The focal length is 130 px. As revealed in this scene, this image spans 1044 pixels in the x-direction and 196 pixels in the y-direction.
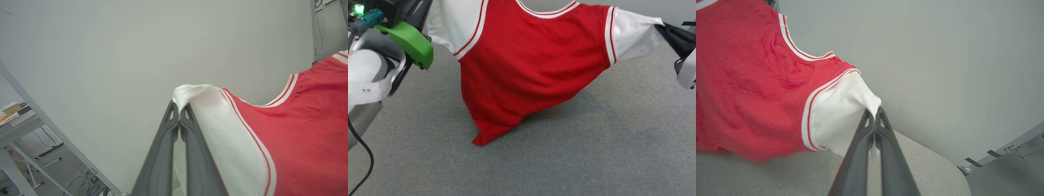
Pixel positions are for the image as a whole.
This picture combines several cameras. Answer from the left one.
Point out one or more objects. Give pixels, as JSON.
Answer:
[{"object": "plain pale wall", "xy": [136, 54]}]

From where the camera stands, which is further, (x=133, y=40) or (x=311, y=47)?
(x=311, y=47)

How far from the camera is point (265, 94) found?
0.615m

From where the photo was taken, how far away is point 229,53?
50.3cm

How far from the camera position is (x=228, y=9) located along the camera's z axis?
45.2 cm

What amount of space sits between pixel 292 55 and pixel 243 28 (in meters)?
0.293

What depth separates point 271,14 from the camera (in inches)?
19.41

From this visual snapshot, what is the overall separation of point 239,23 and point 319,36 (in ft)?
1.448

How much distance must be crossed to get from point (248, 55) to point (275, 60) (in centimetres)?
14.2

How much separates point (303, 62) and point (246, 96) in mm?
330

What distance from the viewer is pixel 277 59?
1.850ft

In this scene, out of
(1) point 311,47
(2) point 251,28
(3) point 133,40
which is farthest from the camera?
(1) point 311,47

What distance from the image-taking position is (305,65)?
604mm

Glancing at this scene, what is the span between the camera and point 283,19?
50.8 centimetres

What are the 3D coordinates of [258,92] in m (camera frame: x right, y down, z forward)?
(0.394, -0.004, 0.602)

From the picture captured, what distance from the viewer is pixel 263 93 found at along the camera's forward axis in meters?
0.609

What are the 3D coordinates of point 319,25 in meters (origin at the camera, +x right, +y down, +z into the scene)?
(0.655, -0.306, 0.550)

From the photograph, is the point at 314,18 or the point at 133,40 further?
the point at 314,18
